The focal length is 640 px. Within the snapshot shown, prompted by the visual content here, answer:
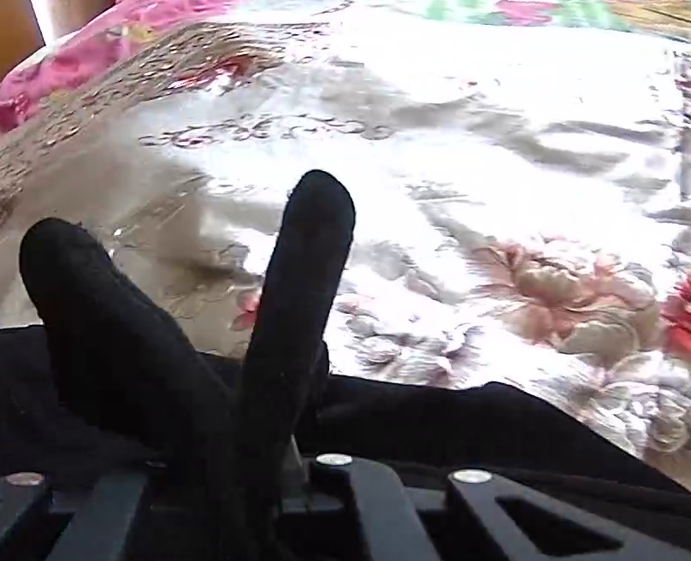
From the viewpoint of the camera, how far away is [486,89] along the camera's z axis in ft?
1.854

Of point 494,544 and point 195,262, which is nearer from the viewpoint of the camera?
point 494,544

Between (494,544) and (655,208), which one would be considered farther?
(655,208)

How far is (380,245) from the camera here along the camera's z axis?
0.393m

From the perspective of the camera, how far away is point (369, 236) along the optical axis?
1.318 ft

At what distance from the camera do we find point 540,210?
1.345 feet

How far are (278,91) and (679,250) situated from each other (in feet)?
1.287

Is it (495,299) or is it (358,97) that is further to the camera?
(358,97)

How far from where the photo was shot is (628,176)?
43.0 centimetres

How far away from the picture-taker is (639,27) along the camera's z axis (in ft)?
2.264

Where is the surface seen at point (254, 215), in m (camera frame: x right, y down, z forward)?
(-0.060, -0.043, 0.415)

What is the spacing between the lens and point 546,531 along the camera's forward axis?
0.077 m

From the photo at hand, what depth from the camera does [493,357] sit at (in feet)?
1.029

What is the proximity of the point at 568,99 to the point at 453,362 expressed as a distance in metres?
0.334

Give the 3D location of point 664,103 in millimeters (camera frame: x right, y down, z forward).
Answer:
(298, -158, 517)

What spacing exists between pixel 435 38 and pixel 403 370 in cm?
51.9

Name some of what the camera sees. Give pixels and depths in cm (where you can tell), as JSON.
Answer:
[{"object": "pants", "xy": [505, 434]}, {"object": "bedspread", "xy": [420, 151], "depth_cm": 48.7}]

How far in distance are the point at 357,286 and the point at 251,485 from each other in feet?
0.884
